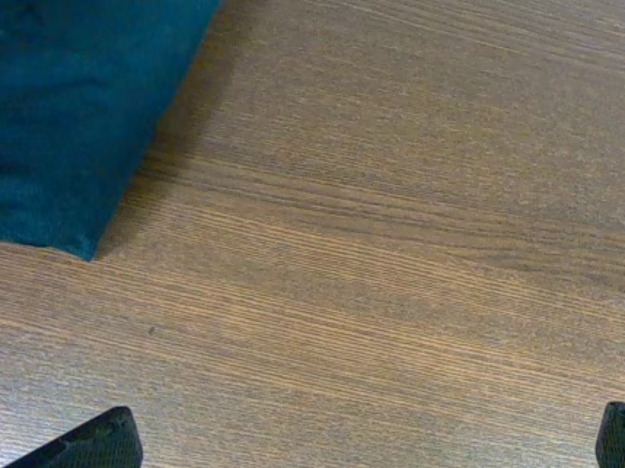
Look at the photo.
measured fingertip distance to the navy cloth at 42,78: 28.9 centimeters
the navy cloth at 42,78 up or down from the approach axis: up
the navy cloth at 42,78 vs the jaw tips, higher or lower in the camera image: higher
